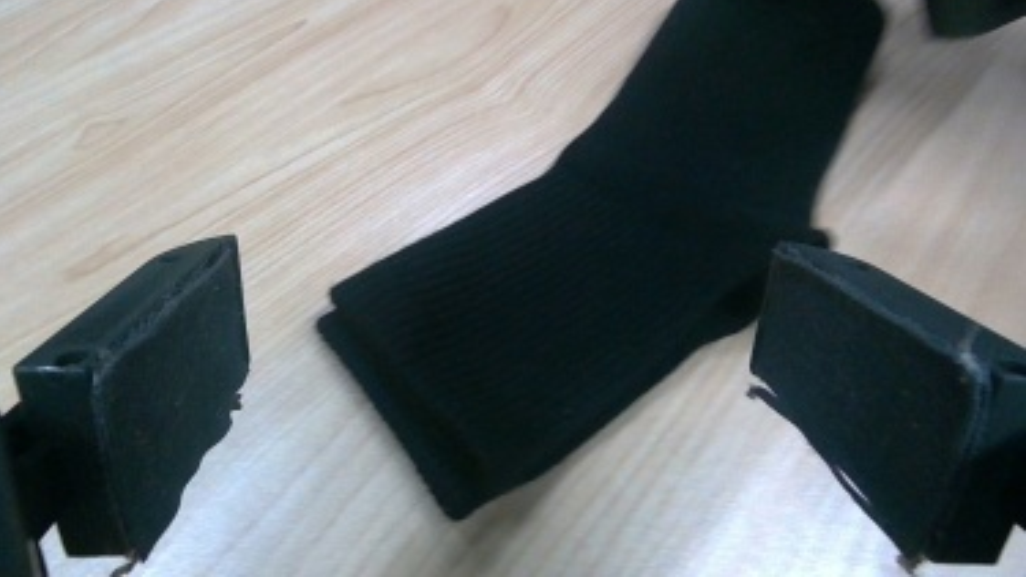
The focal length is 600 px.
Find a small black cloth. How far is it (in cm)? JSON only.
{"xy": [521, 324], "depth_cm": 16.6}
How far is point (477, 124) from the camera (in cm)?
23.5
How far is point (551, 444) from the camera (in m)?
0.148
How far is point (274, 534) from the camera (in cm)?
14.8
